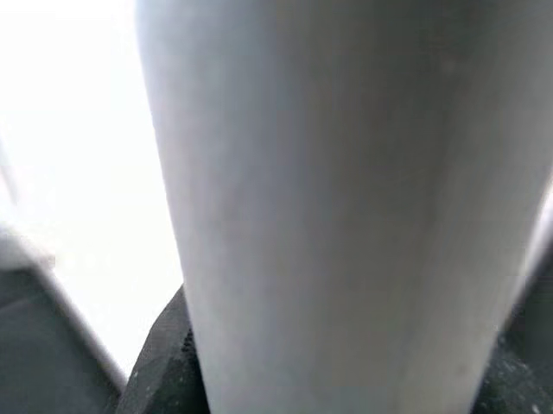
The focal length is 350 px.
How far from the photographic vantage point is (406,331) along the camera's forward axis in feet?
0.176

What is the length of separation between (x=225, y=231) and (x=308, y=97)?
2.3 centimetres

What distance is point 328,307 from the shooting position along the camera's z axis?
0.052 metres

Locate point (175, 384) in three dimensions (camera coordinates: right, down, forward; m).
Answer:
(-0.018, 0.032, 0.060)

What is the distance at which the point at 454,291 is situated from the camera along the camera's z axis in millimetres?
53

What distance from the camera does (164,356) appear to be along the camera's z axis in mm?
63

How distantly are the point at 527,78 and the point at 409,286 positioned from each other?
0.031 metres

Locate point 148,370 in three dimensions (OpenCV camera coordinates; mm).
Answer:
(-23, 30, 61)

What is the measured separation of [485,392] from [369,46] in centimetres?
6.3

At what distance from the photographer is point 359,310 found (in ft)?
0.169

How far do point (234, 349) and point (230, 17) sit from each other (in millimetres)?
50

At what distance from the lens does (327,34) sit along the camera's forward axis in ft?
0.125

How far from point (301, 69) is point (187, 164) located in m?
0.022

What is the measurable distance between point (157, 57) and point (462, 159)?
0.140ft

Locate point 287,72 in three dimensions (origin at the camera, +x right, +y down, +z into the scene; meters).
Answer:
(0.001, -0.015, 0.041)

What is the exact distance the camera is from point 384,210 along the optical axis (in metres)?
0.046

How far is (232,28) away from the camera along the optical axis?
41mm

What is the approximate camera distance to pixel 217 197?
5.0 centimetres
